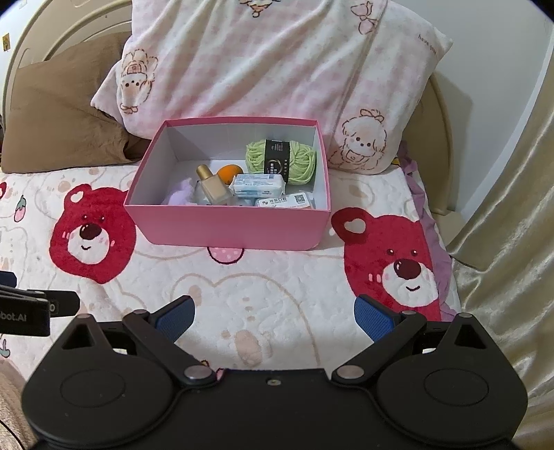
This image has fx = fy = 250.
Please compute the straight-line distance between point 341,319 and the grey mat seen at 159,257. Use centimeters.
not found
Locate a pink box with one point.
227,227
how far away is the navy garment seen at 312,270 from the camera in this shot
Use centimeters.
navy garment not visible
